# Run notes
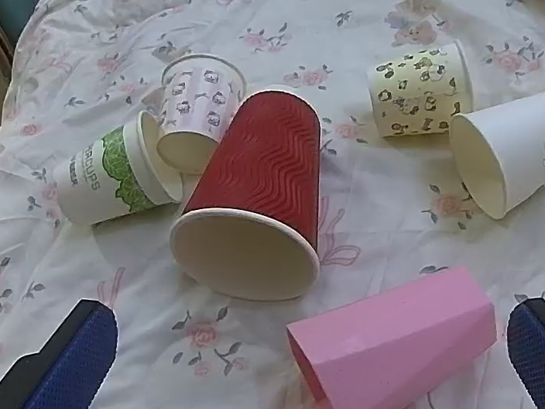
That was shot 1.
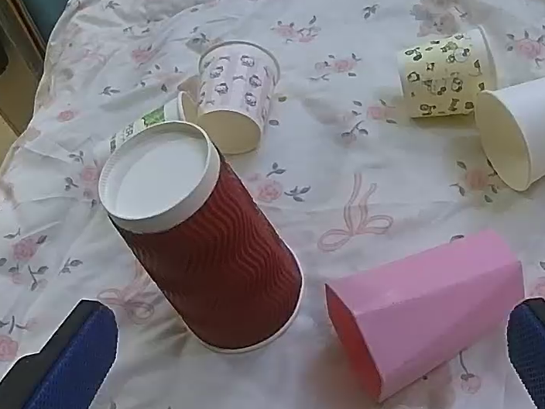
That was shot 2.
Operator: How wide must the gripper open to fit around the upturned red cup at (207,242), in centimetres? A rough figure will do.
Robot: 6
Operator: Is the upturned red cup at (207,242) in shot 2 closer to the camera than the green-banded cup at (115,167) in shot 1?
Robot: Yes
